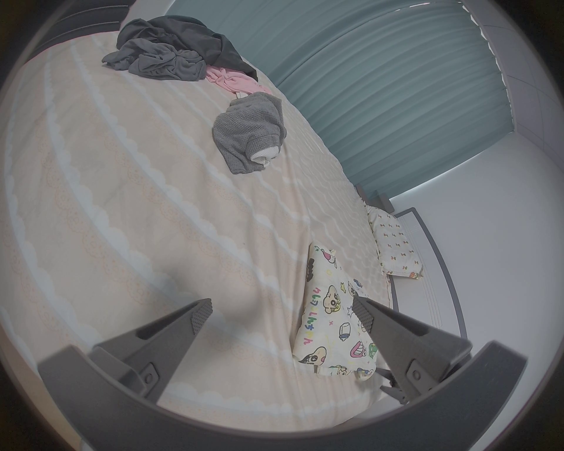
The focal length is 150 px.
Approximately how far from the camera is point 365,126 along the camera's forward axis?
1139mm

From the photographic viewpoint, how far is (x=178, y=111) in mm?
185

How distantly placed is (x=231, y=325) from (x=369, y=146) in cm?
169.4

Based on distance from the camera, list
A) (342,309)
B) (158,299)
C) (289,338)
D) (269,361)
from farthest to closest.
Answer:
(342,309) → (289,338) → (269,361) → (158,299)

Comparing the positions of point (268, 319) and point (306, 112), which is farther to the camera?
point (306, 112)

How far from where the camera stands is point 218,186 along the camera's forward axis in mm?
198

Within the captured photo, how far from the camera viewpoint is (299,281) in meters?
0.237

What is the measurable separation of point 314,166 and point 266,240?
46.4cm

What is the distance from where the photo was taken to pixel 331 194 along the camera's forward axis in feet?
1.925

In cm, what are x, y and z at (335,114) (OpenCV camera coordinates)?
(48.6, -99.4, 113.6)

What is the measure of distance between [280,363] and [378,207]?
174.0cm

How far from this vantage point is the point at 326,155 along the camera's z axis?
927 mm

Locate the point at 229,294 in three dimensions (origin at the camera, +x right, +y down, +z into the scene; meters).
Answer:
(-0.055, 0.074, 0.151)

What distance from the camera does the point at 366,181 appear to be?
5.046 feet

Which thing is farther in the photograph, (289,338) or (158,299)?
(289,338)

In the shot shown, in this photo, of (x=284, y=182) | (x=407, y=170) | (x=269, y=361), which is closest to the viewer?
(x=269, y=361)

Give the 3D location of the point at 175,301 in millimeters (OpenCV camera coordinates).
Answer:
(-93, 68, 110)

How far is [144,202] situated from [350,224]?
2.186 feet

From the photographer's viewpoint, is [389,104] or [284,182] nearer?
[284,182]

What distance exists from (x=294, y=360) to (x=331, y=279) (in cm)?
13.4

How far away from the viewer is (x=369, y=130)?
1.148m

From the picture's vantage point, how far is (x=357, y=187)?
161.1 centimetres

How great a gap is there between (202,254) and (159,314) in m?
0.072
